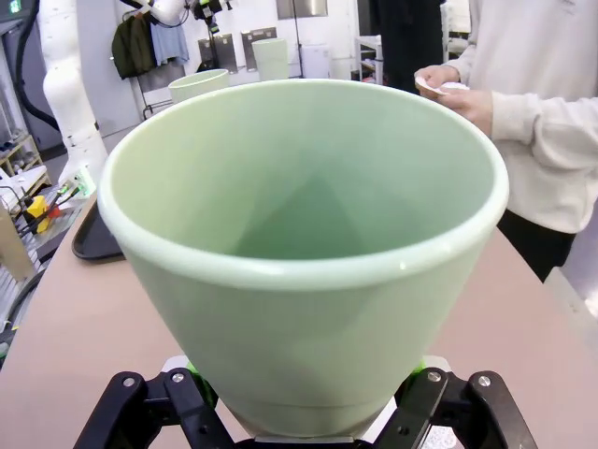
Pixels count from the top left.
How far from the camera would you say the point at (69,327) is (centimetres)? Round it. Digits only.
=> 30
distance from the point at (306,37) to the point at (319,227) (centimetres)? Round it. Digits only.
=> 420
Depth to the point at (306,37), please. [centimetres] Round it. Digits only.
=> 362
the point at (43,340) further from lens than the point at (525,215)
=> No.
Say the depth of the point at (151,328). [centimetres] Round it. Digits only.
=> 30
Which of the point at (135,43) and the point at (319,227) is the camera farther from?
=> point at (135,43)
